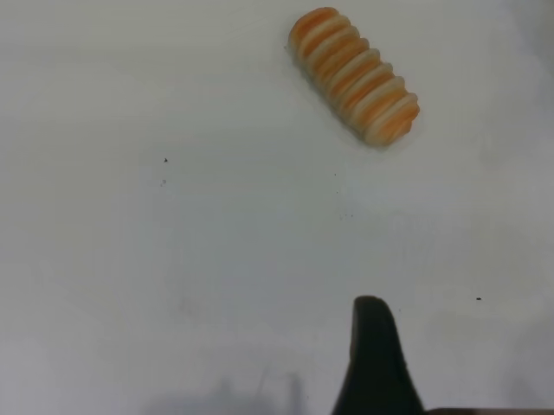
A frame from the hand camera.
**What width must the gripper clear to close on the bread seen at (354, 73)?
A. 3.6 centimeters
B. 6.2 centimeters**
B. 6.2 centimeters

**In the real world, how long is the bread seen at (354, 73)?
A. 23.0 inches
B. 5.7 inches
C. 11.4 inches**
B. 5.7 inches

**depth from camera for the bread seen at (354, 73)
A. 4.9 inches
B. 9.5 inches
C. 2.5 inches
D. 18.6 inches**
D. 18.6 inches

